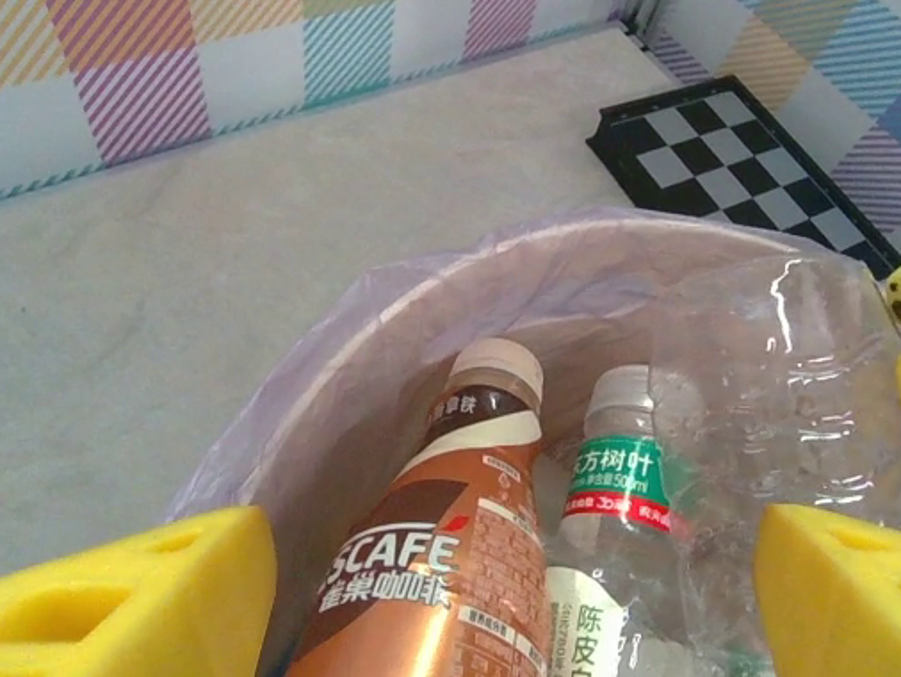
The copper-brown bottle at pixel (438, 599) lies roughly three inches from the fingertips.
